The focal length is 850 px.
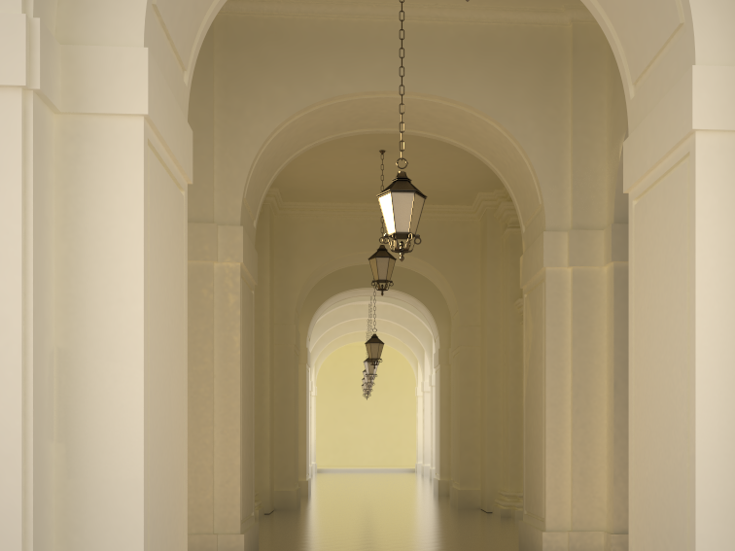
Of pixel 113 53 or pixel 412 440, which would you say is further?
pixel 412 440

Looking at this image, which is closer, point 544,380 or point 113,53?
point 113,53

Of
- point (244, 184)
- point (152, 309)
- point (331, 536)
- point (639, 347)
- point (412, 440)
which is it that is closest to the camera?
point (152, 309)

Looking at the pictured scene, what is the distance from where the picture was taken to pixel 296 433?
18783 millimetres

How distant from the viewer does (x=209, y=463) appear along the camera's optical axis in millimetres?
9671

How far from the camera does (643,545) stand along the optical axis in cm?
631

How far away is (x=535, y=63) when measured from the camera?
10.7 metres

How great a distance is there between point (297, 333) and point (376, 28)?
9.37m

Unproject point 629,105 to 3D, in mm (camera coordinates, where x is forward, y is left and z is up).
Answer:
(7277, -2159, 1378)

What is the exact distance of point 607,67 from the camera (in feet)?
34.7

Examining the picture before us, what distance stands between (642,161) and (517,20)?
14.8ft

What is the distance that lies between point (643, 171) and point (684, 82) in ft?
2.99

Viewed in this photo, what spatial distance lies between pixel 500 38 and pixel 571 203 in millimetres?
2130

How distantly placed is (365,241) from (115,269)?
44.3ft

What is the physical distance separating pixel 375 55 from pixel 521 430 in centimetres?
855

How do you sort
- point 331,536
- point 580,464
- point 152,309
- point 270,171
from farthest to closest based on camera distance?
point 331,536 → point 270,171 → point 580,464 → point 152,309

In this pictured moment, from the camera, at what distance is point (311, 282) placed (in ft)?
64.4

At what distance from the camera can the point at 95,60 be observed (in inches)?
229

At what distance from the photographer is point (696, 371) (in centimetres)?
553

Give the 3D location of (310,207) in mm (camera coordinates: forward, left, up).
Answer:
(18972, 1205, 1409)

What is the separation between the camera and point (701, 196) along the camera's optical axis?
5.75 metres

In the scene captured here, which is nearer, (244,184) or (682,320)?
(682,320)

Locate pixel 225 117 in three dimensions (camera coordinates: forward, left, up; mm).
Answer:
(10529, 1638, 1788)
